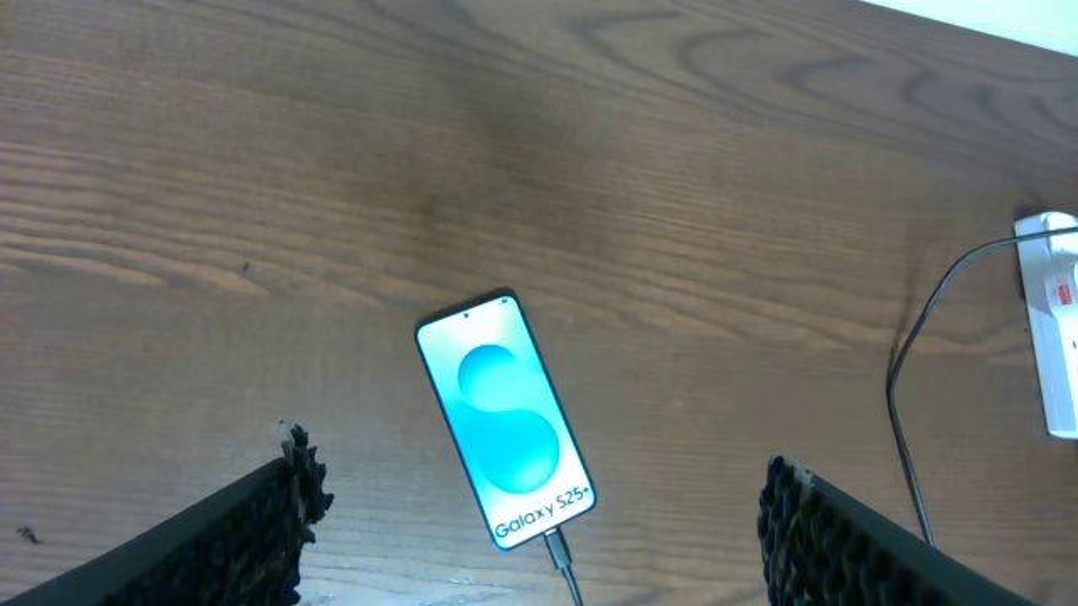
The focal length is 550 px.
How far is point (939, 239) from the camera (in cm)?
49.9
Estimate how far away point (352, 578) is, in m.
0.335
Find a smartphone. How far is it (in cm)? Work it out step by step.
Pixel: (514, 440)
Edges: (459, 303), (549, 528)
Apparent size = √((549 - 459)² + (528 - 303)²) = 242 px
Real size ≈ 16.3 cm
Depth = focal length × real size / apparent size = 550 × 16.3 / 242 = 37.0 cm
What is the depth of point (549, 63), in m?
0.440
